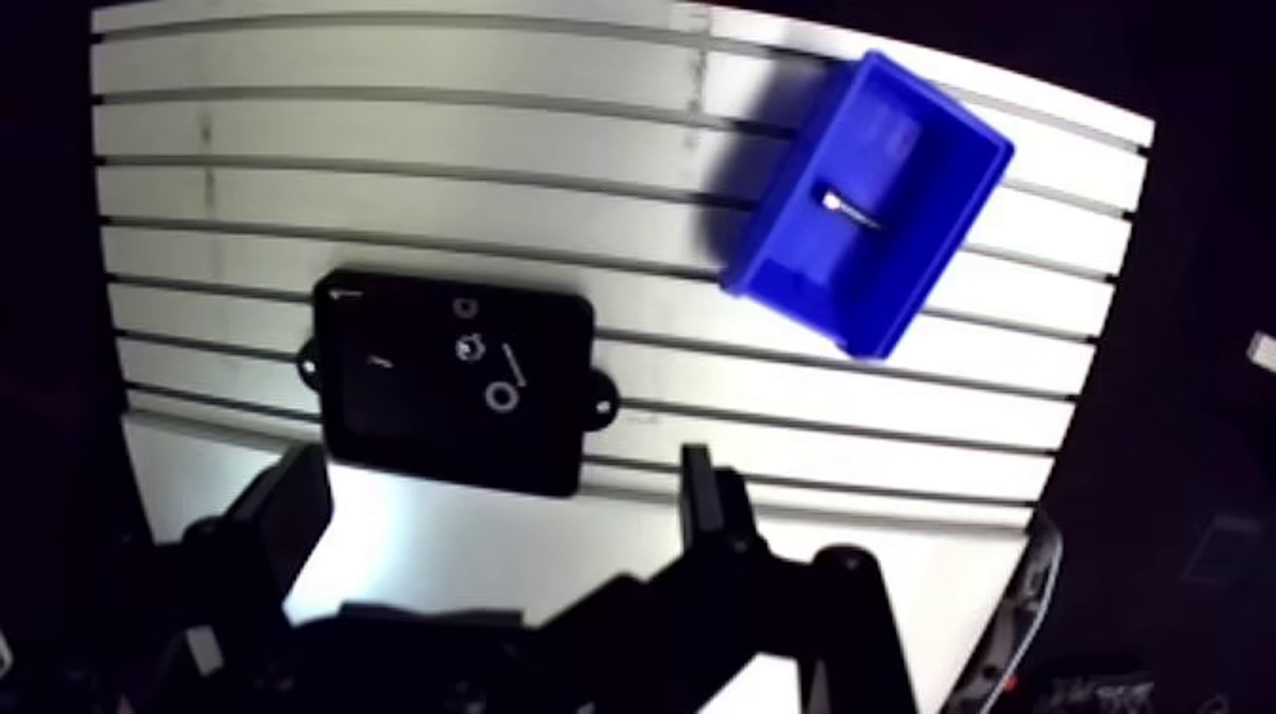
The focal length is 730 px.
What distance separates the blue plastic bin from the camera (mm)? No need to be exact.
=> 435 mm.
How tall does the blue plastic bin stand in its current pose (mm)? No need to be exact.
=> 75 mm.
